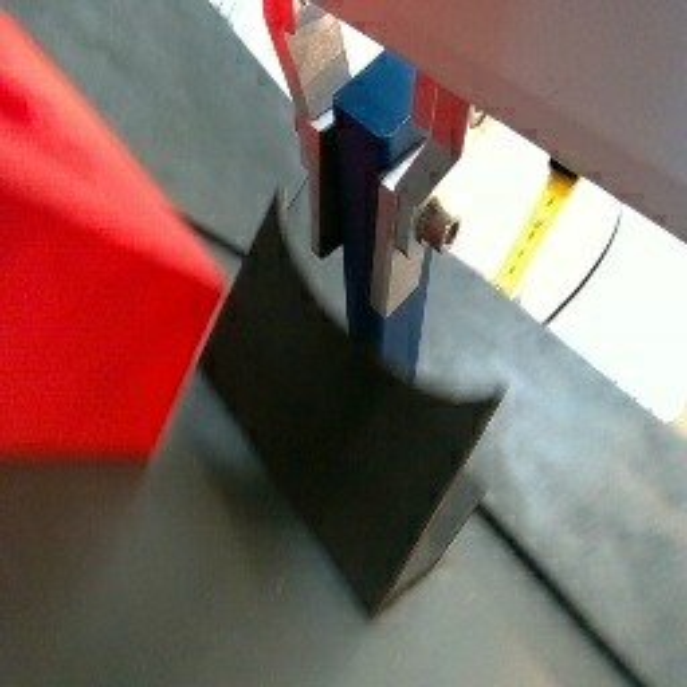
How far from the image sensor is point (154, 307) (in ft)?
0.360

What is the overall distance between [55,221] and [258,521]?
0.095 m

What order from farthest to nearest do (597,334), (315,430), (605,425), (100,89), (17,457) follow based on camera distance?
(597,334) → (605,425) → (100,89) → (315,430) → (17,457)

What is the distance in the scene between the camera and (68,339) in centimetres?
9.7

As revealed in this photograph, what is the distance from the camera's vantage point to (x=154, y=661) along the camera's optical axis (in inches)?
3.43

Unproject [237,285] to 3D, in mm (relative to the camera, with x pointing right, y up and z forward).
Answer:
(-46, 21, 198)

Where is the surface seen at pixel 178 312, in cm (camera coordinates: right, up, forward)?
(-4.3, 0.7, 11.6)

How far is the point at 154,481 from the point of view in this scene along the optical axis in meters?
0.127

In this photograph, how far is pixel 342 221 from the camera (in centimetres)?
14.7

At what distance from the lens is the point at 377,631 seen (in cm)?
14.4

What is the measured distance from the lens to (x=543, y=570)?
1.040 ft

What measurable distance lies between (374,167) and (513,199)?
2.209ft

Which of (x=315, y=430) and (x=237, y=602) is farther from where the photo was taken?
(x=315, y=430)

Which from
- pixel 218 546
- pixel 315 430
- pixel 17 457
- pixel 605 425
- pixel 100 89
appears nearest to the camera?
pixel 17 457

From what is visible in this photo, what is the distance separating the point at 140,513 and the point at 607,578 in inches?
13.46

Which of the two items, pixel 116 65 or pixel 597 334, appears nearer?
pixel 116 65

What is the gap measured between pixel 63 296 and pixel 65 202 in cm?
1.6

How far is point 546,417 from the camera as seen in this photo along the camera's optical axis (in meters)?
0.391

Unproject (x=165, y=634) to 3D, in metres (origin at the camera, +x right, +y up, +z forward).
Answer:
(-0.038, -0.048, 0.093)

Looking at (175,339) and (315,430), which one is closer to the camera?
(175,339)

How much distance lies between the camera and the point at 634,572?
317 millimetres

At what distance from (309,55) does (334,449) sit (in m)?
0.102

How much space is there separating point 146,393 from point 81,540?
34mm
